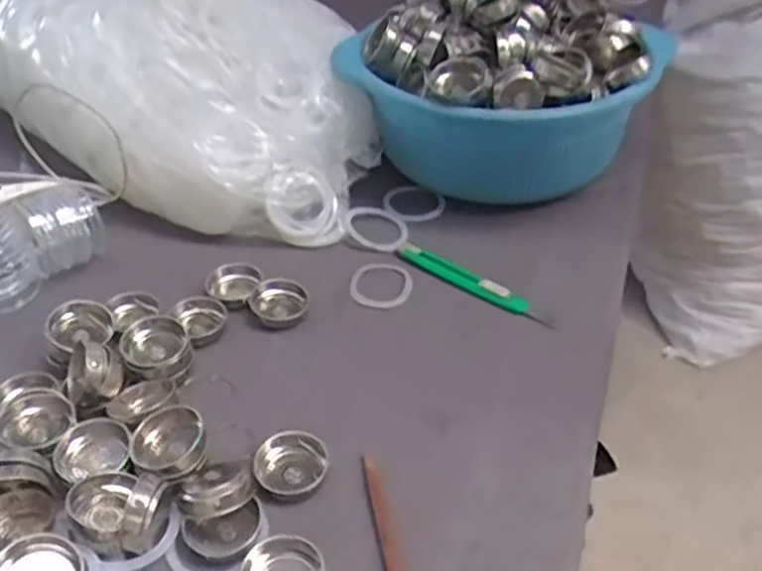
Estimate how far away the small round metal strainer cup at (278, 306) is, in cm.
55.7
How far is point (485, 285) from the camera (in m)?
0.566
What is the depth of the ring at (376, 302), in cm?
58.5
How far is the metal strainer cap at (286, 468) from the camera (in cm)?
44.8
